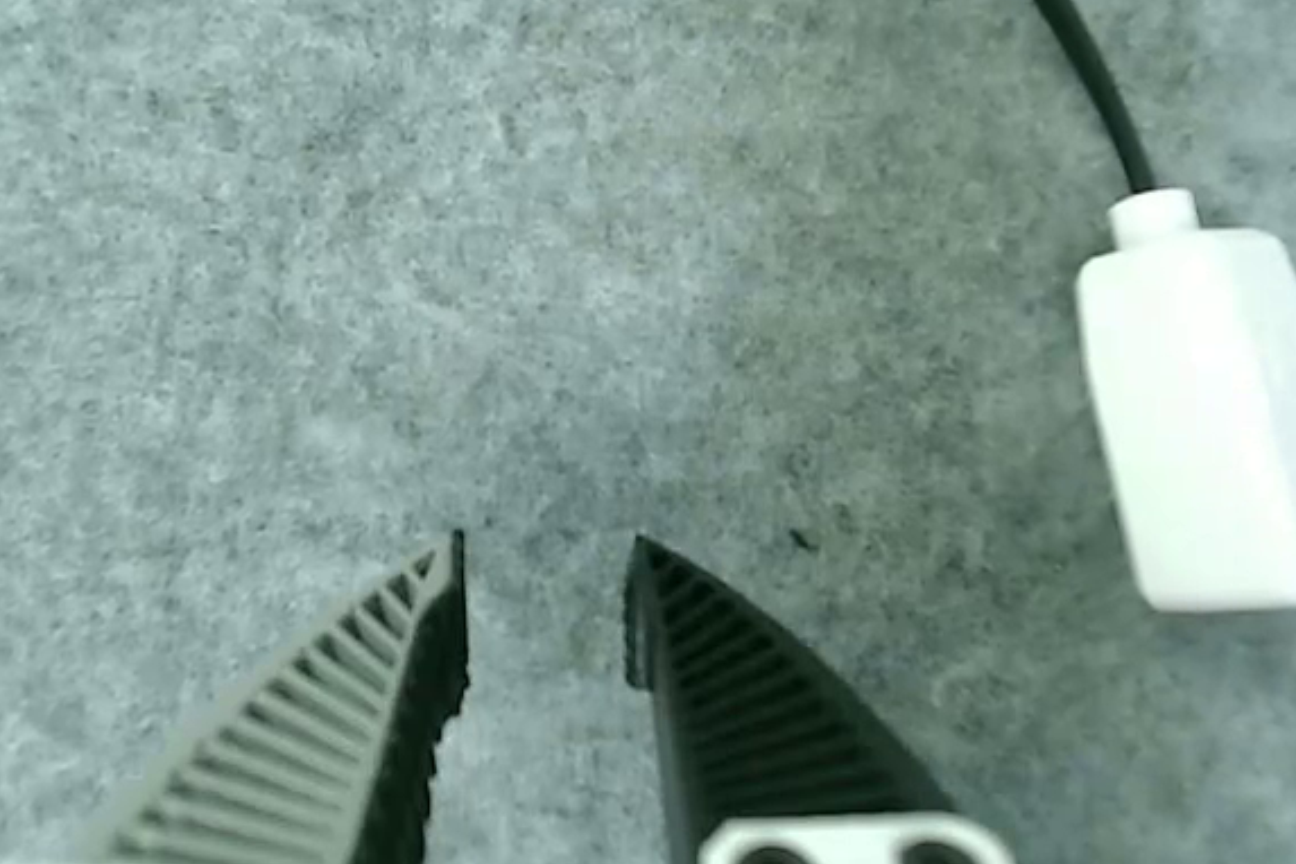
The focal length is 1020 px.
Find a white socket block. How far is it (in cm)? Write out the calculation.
Location: (1193, 315)
Opposite edges: (1190, 195), (1190, 609)
Size in pixels = 609 - 195 = 414 px
Physical size ≈ 5.6 cm
Distance = focal length · physical size / size in pixels = 1020 · 5.6 / 414 = 13.8 cm
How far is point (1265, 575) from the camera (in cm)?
12.7
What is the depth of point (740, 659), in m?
0.104
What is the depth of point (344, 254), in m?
0.155
